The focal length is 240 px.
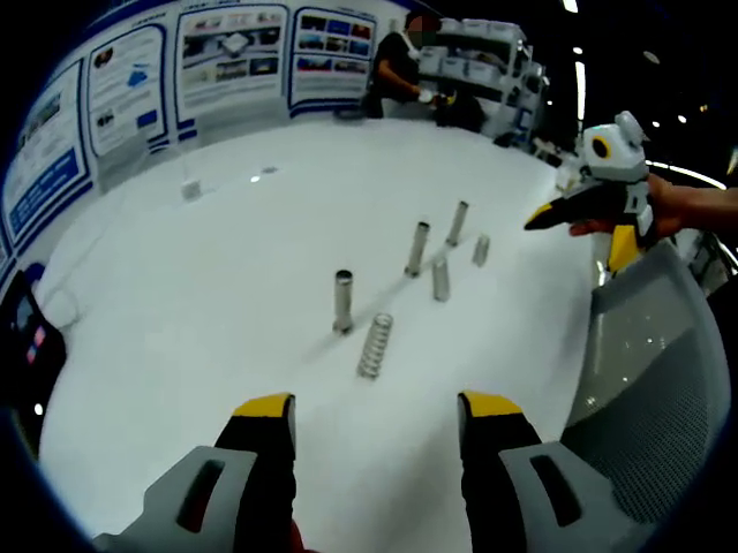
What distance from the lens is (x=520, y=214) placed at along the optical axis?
1.331 ft

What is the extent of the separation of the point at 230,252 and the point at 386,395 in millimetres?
226

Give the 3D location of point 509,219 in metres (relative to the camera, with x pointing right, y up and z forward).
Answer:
(0.243, 0.112, 0.379)

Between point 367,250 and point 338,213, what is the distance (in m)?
0.088

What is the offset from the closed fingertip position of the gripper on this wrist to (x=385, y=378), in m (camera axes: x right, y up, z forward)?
(0.006, -0.010, 0.050)

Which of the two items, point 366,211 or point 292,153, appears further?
point 292,153

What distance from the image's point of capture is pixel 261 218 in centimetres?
30.1

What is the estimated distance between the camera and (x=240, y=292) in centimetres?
20.8

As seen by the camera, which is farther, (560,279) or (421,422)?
(560,279)

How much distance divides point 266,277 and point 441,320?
0.170 m

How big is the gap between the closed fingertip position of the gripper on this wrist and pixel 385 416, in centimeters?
4.3

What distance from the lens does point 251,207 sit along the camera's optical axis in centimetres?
32.1

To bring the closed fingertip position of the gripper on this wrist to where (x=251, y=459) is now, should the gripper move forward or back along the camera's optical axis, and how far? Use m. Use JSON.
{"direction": "back", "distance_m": 0.063}

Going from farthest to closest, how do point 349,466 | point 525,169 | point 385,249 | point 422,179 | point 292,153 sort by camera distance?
point 525,169
point 292,153
point 422,179
point 385,249
point 349,466

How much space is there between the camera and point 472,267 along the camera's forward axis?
0.266 meters

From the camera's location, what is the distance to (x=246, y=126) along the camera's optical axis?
0.774m

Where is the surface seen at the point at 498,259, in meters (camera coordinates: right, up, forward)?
(0.161, 0.029, 0.284)

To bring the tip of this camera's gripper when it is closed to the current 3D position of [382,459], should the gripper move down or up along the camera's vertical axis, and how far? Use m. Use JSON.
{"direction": "down", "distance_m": 0.052}

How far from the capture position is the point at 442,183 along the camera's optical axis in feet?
1.492

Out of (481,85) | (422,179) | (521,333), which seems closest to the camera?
(521,333)

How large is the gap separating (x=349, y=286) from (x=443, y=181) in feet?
1.352

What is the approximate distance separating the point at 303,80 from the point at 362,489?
2.552 meters

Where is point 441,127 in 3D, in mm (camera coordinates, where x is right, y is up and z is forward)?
(426, 968, 1267)

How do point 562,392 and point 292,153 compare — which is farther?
point 292,153

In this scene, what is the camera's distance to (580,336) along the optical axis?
20.1 centimetres

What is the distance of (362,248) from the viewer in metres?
0.270

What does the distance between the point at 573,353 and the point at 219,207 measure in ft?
1.679
